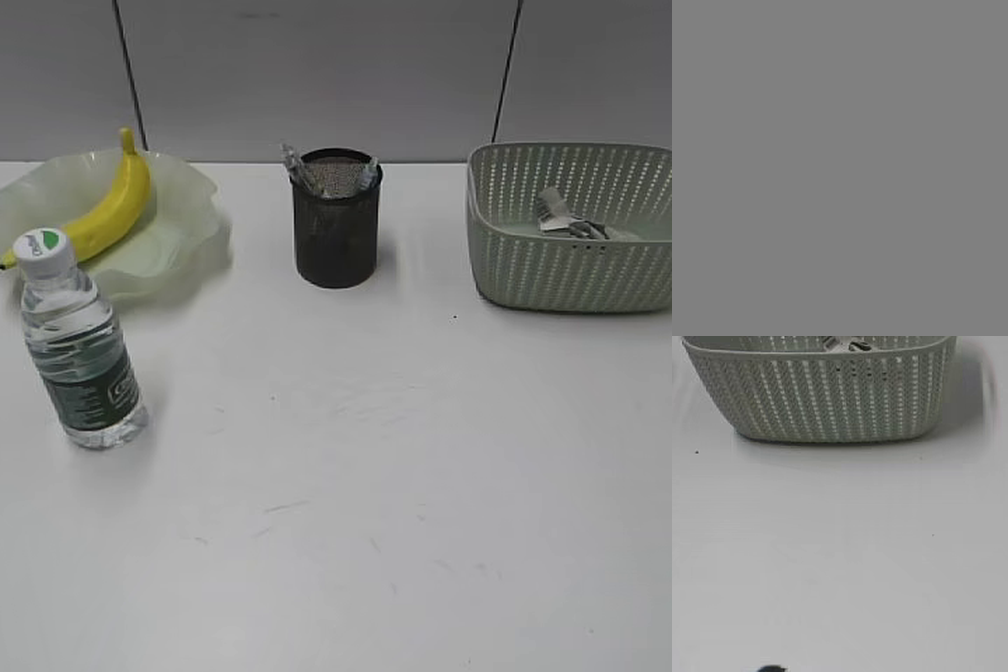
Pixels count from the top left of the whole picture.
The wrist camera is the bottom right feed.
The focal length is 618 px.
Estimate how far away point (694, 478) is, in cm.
48.9
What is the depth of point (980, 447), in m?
0.50
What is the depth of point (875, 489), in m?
0.47
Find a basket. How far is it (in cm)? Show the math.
Pixel: (821, 397)
Endpoints: (697, 373), (945, 373)
Apparent span = 945 - 697 = 248 px
Actual span ~ 18.1 cm
Depth = focal length * actual span / apparent span = 618 * 18.1 / 248 = 45.1 cm
